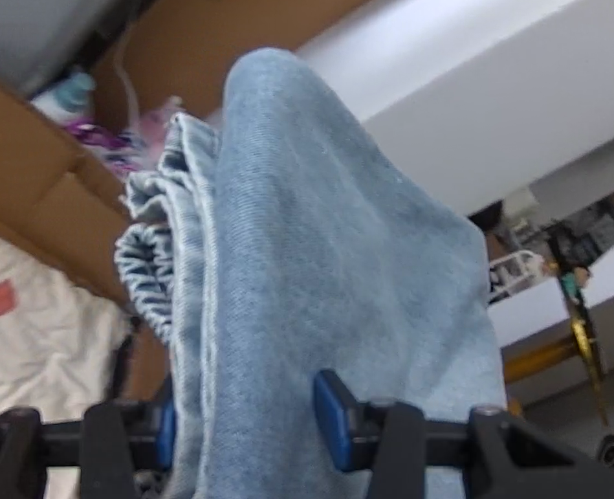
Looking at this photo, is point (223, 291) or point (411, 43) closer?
point (223, 291)

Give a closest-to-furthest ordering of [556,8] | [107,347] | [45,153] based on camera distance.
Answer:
[556,8]
[45,153]
[107,347]

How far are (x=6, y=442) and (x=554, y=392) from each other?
3.216m

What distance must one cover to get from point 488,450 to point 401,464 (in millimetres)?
18

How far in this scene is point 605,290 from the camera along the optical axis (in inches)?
76.05

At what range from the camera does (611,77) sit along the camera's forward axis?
1.816 ft

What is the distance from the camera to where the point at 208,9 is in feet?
2.513

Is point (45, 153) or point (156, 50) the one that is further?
point (156, 50)

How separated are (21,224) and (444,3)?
2.503 feet

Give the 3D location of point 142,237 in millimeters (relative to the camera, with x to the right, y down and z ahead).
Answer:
(-54, -4, 150)

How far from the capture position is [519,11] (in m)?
0.534

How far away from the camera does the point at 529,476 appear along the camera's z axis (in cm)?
7.0

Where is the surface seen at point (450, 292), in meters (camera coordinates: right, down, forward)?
(0.075, 0.022, 0.240)

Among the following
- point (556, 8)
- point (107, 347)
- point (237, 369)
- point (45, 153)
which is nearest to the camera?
point (237, 369)

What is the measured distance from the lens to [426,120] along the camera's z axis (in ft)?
1.962

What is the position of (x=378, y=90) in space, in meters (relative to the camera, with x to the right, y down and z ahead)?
(0.100, -0.213, 0.613)

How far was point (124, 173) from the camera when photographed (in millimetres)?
691

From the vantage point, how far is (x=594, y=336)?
107.5 cm

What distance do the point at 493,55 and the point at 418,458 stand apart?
0.580 metres

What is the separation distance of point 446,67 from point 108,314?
650 mm

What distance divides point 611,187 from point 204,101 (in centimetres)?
341.1

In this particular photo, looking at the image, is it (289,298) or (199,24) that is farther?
(199,24)

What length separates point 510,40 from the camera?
52.4 centimetres
